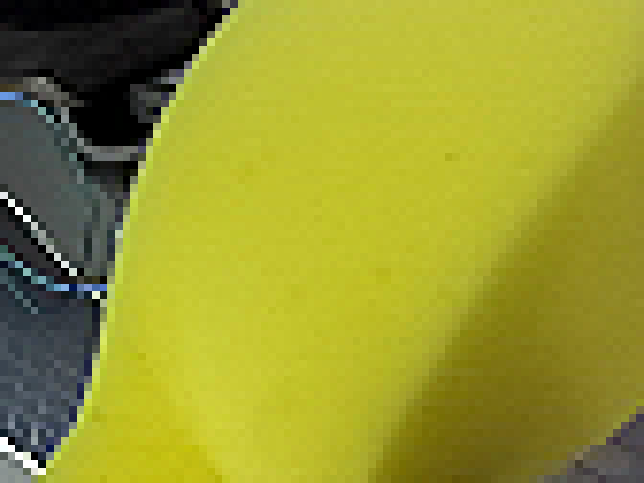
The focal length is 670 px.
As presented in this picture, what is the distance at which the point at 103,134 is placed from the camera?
0.51 m

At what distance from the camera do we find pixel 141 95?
525 millimetres

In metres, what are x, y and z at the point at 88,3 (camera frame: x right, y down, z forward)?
(-0.109, -0.112, 0.301)

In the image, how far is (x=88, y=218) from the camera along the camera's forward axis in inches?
21.37

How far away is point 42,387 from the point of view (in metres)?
0.93

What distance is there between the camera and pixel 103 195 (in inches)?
20.68

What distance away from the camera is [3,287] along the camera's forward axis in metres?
0.85

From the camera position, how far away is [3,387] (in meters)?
0.96

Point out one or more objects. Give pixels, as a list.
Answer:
- sponge [425,233]

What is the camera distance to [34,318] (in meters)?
0.86
